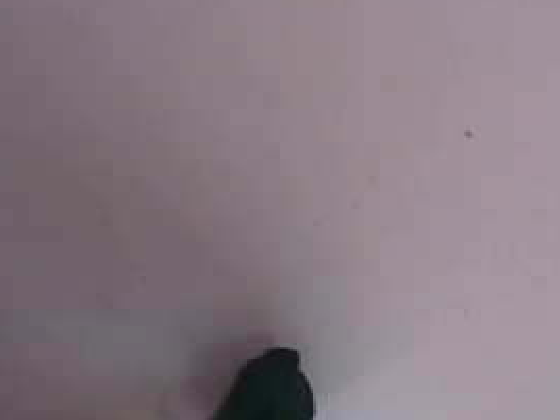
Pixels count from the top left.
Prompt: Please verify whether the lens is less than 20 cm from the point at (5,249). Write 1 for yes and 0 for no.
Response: 1

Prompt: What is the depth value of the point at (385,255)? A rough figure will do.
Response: about 11 cm

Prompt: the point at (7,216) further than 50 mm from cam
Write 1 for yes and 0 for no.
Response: 1

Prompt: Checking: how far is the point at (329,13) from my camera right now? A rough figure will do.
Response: about 10 cm

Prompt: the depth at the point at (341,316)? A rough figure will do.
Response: about 11 cm

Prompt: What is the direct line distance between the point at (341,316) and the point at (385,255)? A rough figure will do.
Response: about 1 cm

